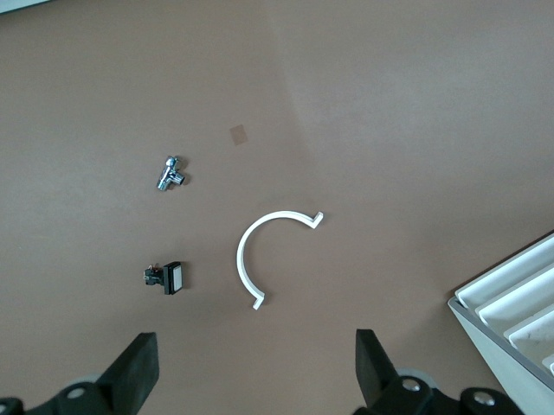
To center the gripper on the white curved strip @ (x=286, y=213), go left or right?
right
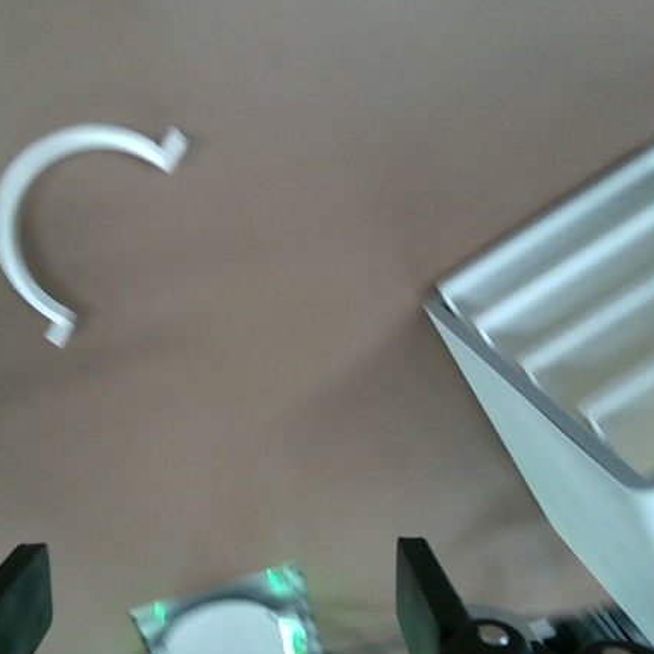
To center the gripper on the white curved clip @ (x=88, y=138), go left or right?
left
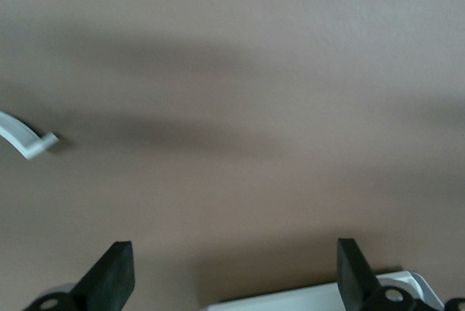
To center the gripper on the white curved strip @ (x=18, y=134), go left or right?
left
